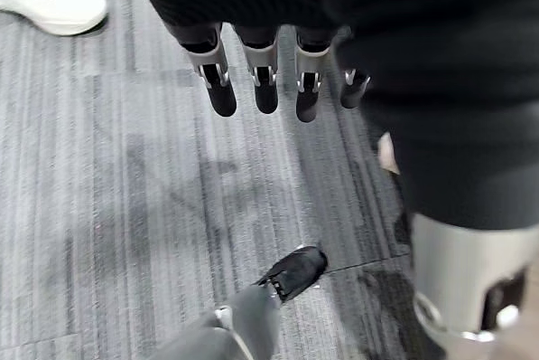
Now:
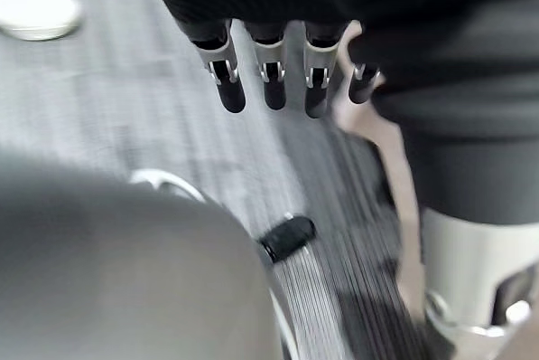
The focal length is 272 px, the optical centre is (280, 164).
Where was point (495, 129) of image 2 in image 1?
on the gripper
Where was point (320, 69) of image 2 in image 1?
on the gripper
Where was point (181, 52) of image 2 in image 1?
hidden
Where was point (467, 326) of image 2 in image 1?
on the gripper
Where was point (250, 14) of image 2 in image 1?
on the gripper
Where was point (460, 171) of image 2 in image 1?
on the gripper
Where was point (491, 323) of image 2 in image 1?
on the gripper
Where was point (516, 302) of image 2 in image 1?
on the gripper
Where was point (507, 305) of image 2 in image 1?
on the gripper
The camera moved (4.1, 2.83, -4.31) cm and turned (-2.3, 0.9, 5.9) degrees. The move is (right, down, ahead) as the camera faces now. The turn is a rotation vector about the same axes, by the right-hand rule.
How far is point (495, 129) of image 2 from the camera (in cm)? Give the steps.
Same point in image 1: it moves with the camera, so can't triangulate
Depth ≈ 5.2 cm
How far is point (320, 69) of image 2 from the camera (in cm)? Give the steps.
Same point in image 1: it moves with the camera, so can't triangulate
Depth ≈ 16.2 cm
